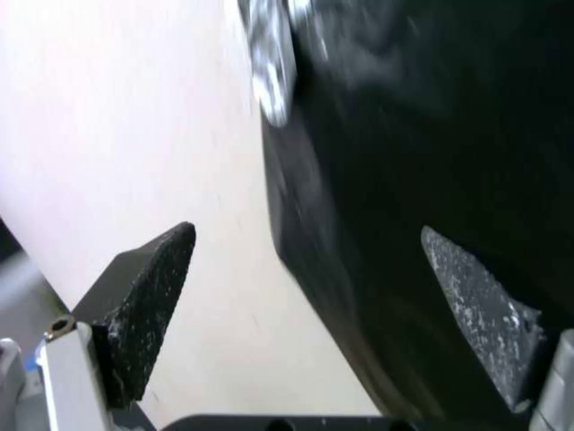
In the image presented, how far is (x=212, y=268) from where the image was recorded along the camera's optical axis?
0.405m

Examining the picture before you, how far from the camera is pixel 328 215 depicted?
24.3cm

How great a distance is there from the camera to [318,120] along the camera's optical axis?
21.1 cm

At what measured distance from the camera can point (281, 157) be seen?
248 mm

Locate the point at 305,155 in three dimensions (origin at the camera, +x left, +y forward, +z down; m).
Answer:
(-0.014, 0.232, -0.037)

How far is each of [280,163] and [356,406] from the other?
260 mm

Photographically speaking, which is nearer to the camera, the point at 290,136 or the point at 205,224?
the point at 290,136

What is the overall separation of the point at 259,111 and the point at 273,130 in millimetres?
18

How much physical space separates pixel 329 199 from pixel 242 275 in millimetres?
177

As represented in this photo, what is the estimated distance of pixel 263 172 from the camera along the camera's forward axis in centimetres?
26.9

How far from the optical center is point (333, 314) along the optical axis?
11.82 inches

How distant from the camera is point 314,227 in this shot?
0.855 ft

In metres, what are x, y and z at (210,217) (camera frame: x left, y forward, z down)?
(0.093, 0.352, 0.000)

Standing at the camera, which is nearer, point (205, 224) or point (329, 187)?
point (329, 187)

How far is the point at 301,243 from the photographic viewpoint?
28.0 cm

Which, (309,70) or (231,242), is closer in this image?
(309,70)

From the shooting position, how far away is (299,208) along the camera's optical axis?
0.261 metres

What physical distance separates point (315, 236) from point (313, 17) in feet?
0.447

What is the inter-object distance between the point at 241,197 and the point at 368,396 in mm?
223

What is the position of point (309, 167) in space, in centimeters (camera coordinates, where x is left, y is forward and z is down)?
(-1.8, 23.5, -3.0)

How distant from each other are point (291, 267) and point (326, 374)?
0.136m
